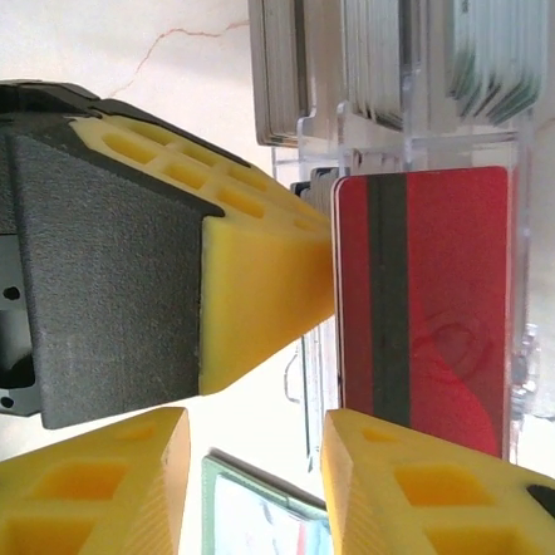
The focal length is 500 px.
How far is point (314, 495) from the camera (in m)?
0.25
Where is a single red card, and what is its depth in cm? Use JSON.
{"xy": [423, 305], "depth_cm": 8.7}
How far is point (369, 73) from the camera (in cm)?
9.5
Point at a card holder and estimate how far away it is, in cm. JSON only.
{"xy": [254, 510], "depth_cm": 26.9}
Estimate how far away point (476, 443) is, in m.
0.09
